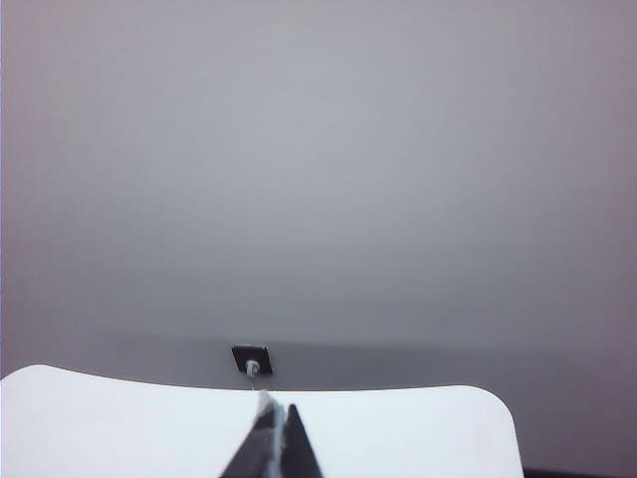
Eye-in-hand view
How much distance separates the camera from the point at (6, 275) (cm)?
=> 112.0 cm
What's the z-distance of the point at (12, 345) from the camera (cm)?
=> 126.8 cm
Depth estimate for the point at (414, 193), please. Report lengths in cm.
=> 78.2 cm
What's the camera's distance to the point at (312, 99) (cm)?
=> 73.6 cm
